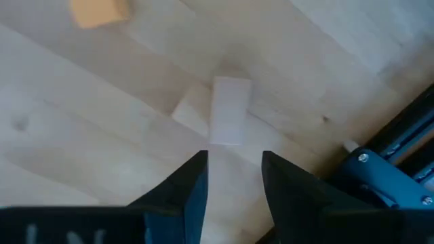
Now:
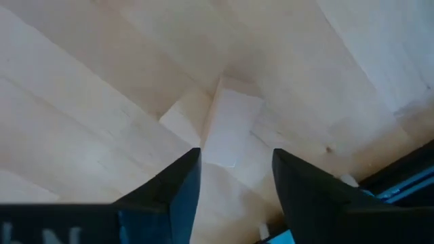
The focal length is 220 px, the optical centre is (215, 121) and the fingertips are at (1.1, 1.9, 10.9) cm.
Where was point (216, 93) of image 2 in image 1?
[213, 86]
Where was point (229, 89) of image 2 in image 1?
[222, 83]
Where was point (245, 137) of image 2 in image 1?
[245, 119]
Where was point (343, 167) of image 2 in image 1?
[343, 133]
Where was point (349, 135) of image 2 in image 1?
[341, 102]
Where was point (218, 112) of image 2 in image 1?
[217, 104]
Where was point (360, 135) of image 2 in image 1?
[351, 101]
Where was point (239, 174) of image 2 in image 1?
[247, 153]
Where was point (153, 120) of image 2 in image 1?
[166, 117]
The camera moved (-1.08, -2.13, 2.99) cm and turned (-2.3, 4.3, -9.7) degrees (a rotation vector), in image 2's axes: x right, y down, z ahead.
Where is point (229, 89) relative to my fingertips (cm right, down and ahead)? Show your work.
Same point in image 1: (222, 83)
Lens distortion: small
With the camera's turn undone = (222, 83) rotated by (2.3, -4.3, 9.7) degrees = (213, 74)
Parallax in x = 213 - 229 = -16 px
Pixels from centre = 213 - 215 = -2 px
Depth = (focal length * move right - pixels from centre * move ahead) / parallax = (220 * (-1.08) - (-2) * 2.99) / (-16) = (-237.6 - (-5.98)) / (-16) = -231.62 / (-16) = 14.5 cm
Right of the camera = (x - centre x) * depth / focal length = (229 - 215) * 14.5 / 220 = 0.9 cm
Down from the camera = (y - centre y) * depth / focal length = (89 - 121) * 14.5 / 220 = -2.1 cm
Offset = (right, down, depth) - fingertips = (0.9, -2.1, 14.5) - (1.1, 1.9, 10.9) = (-0.2, -4.0, 3.6) cm
Between the fingers? no
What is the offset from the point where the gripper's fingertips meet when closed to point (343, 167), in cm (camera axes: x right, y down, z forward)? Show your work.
Same point in image 1: (343, 133)
Lens distortion: small
With the camera's turn undone = (343, 133) rotated by (2.3, -4.3, 9.7) degrees = (319, 143)
Parallax in x = 319 - 343 = -24 px
Pixels from centre = 319 - 215 = 104 px
Depth = (focal length * move right - pixels from centre * move ahead) / parallax = (220 * (-1.08) - 104 * 2.99) / (-24) = (-237.6 - 310.96) / (-24) = -548.56 / (-24) = 22.9 cm
Right of the camera ≈ 13.5 cm
Down from the camera ≈ 4.8 cm
Offset = (right, down, depth) - fingertips = (13.5, 4.8, 22.9) - (1.1, 1.9, 10.9) = (12.4, 2.9, 12.0) cm
Between the fingers? no
